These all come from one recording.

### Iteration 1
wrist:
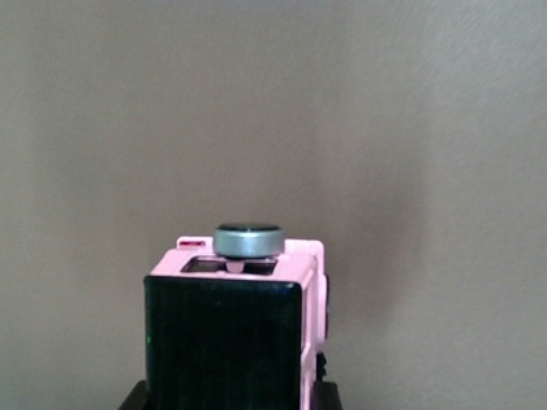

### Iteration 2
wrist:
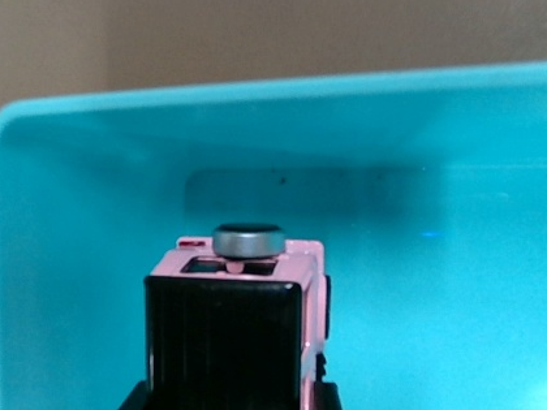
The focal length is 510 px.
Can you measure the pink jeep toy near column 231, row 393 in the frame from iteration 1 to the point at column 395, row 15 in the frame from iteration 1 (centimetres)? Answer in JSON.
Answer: {"answer_cm": 13.8}
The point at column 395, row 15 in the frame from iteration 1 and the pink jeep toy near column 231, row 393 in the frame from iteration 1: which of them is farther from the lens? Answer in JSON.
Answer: {"answer": "point at column 395, row 15 in the frame from iteration 1"}
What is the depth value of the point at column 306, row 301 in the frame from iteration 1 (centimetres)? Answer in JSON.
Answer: {"answer_cm": 12.8}
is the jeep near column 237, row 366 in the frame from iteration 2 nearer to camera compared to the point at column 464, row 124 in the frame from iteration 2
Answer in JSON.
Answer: {"answer": true}
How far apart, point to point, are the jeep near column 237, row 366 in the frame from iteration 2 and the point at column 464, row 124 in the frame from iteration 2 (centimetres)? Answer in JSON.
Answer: {"answer_cm": 9.7}
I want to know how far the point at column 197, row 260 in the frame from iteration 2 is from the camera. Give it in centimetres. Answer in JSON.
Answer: {"answer_cm": 14.2}
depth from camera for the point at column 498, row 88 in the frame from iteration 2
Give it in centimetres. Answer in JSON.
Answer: {"answer_cm": 11.9}
